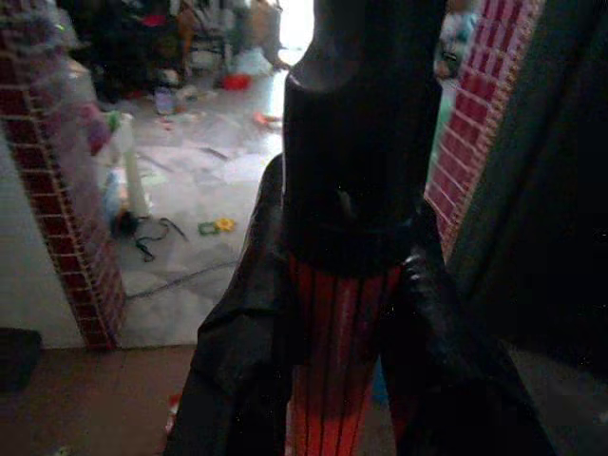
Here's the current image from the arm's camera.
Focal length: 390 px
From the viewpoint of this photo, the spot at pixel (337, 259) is 2.4 inches away.
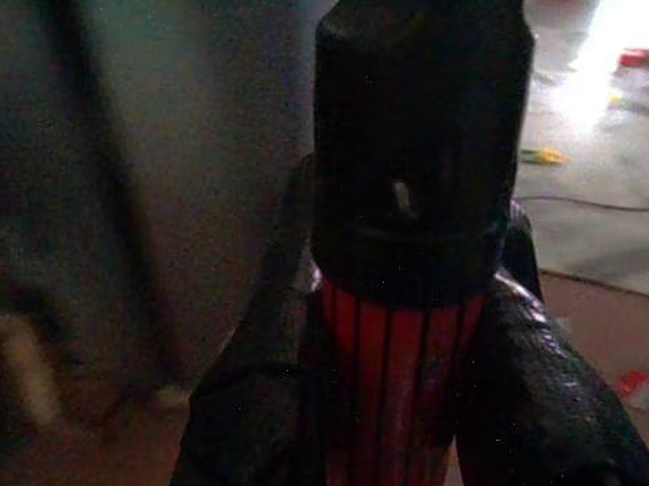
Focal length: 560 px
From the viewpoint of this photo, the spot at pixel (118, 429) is 37.7 inches away.
